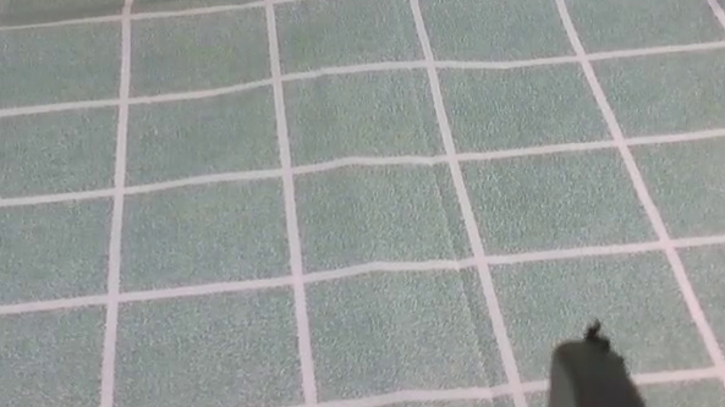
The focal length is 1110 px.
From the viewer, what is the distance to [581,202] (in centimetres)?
30.3

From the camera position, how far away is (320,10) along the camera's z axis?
366 mm

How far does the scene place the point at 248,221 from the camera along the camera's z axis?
30.1 centimetres

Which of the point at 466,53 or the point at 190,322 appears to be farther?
the point at 466,53

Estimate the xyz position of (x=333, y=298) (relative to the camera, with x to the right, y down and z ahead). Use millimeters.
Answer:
(-7, 24, 282)

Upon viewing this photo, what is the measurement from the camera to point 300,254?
11.50 inches

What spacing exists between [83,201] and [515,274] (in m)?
0.121

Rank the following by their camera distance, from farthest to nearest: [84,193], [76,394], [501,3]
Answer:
1. [501,3]
2. [84,193]
3. [76,394]

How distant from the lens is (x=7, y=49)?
35.6cm

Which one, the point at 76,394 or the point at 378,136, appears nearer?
the point at 76,394

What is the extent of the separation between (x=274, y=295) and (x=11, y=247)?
0.246ft

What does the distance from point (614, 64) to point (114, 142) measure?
0.503ft

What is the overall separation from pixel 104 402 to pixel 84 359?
0.014m

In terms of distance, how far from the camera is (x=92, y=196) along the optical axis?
0.310m

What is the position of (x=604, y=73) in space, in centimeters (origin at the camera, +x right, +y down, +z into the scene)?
(7.3, -3.9, 34.0)

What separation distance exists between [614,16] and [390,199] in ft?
0.356

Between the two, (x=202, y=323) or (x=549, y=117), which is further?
(x=549, y=117)

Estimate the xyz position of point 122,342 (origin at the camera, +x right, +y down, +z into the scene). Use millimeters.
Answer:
(-59, 35, 273)

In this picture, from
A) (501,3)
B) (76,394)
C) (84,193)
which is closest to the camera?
(76,394)

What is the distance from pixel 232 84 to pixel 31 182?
69mm

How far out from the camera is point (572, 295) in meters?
0.281

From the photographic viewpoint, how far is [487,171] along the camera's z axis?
12.27 inches

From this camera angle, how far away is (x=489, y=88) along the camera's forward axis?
13.24 inches
